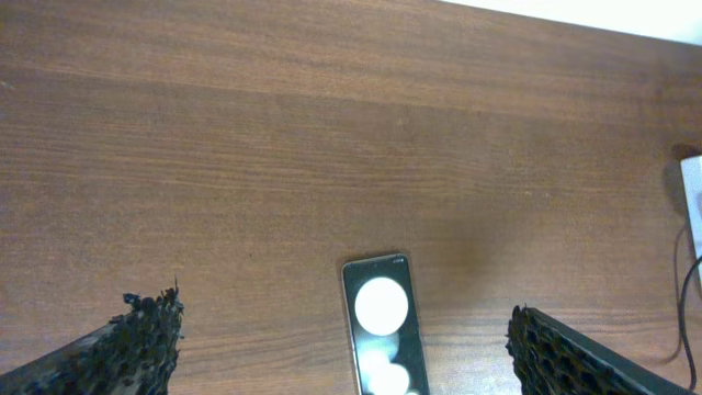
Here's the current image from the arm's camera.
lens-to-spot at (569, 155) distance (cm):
46.6
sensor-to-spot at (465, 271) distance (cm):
40.0
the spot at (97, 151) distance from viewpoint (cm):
32.8
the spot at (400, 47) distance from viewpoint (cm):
42.9
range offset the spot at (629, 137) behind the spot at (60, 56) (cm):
16.5
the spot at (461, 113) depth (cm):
43.5
